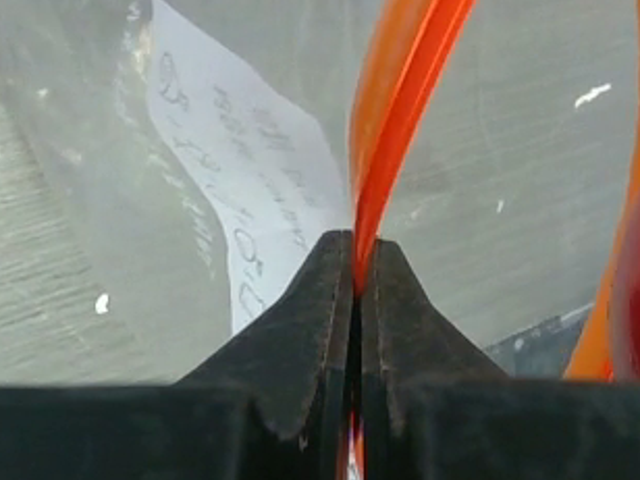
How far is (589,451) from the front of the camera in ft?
0.11

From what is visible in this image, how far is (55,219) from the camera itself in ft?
1.16

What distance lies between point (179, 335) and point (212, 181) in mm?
79

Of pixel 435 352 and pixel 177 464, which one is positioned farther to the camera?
pixel 435 352

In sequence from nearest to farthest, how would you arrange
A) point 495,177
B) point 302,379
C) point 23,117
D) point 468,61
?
point 302,379 → point 23,117 → point 468,61 → point 495,177

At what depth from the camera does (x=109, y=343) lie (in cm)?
38.8

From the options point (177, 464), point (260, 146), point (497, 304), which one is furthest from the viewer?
point (497, 304)

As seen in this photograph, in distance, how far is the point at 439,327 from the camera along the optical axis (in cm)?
10.0

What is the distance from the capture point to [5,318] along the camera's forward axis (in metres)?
0.36

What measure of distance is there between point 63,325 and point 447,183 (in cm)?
21.5

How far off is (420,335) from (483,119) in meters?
0.37

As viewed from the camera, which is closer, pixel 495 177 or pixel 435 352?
pixel 435 352

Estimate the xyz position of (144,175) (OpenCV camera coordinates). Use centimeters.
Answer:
(-7.7, -2.9, 36.4)

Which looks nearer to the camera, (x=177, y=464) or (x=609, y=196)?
(x=177, y=464)

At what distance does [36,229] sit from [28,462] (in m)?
0.33

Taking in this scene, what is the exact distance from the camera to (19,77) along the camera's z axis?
0.32m

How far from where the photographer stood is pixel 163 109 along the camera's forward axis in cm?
35.8

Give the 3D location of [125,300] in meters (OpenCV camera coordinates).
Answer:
(-0.089, 0.027, 0.384)

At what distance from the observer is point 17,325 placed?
0.36 meters

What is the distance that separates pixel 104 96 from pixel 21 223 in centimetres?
6.3

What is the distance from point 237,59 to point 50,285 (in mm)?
129

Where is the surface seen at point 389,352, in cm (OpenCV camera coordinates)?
(0.8, 1.2, 9.2)

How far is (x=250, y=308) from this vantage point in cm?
42.0
